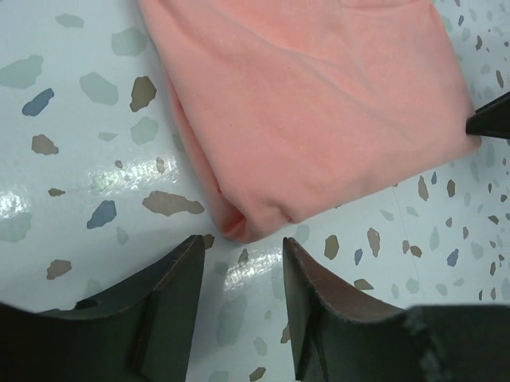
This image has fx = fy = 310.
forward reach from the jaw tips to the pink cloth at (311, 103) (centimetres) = 7.1
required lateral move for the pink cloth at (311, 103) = right
